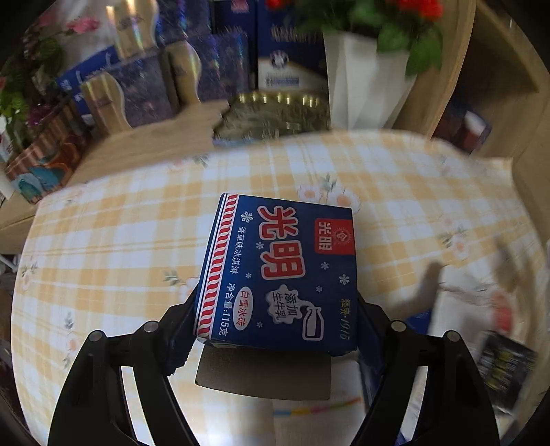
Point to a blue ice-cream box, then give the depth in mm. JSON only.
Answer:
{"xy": [282, 271], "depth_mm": 102}

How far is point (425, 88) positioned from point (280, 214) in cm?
37.6

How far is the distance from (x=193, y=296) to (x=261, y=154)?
21.0 cm

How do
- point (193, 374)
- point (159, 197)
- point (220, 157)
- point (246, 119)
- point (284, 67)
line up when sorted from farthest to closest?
point (284, 67), point (246, 119), point (220, 157), point (159, 197), point (193, 374)

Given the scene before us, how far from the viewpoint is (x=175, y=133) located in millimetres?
348

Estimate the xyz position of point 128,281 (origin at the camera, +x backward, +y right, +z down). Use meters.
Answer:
(-0.167, -0.141, 0.052)

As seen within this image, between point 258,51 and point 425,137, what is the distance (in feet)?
1.305

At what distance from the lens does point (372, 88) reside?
0.790ft

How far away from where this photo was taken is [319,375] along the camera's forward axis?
87 mm

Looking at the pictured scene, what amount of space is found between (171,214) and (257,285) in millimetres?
157

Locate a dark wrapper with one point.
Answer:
(502, 364)

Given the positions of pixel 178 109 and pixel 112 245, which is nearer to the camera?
pixel 112 245

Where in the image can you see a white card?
(309,412)

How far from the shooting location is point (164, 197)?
22.2 centimetres

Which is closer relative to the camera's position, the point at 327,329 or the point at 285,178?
the point at 327,329

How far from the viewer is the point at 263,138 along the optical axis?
0.322 metres

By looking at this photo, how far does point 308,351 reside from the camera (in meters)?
0.080

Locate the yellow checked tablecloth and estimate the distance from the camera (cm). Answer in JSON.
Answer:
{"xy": [103, 247], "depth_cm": 18.3}

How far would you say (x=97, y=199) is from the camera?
220 millimetres

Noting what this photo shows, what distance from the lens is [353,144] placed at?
0.284m

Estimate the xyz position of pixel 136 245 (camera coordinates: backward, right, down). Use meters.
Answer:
(-0.188, -0.143, 0.018)
